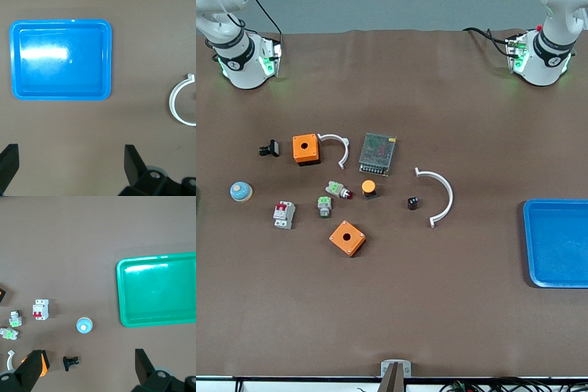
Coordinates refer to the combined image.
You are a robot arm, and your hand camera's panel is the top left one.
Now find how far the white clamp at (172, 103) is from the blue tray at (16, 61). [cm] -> It comes to 54.9 cm.
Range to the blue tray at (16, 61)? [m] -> Somewhere near 0.610 m.
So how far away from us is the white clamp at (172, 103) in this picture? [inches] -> 24.0 in from the camera.
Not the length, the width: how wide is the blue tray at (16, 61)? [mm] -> 333 mm wide.
